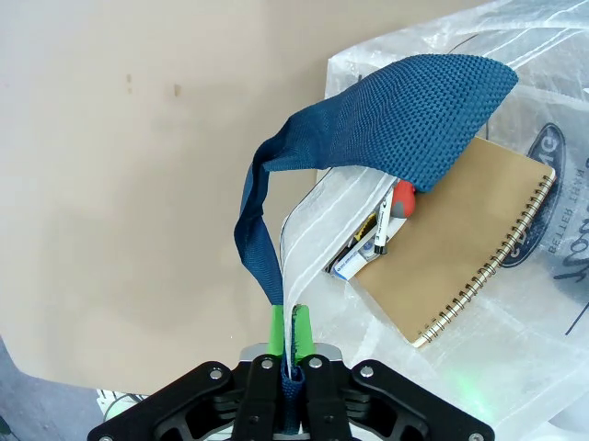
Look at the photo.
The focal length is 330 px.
Along the viewing direction, how far away is the spot at <98, 207>?
Options: 33.9 cm | 65.8 cm | 248.9 cm | 128.0 cm
Answer:
33.9 cm
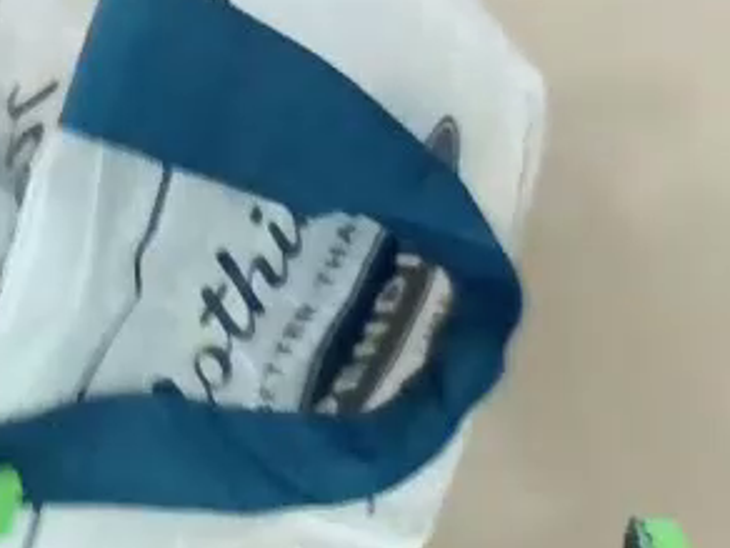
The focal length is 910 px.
Along the viewing direction, how far away is the spot at <598, 441>?
Options: 12.6 cm | 6.8 cm | 23.4 cm | 43.4 cm
Answer:
43.4 cm
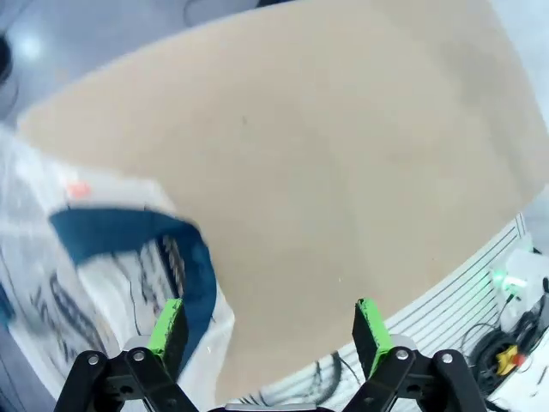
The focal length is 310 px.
Along the viewing direction, how far away is the spot at <257, 193>?
Options: 47.9 cm | 73.2 cm
Answer:
47.9 cm
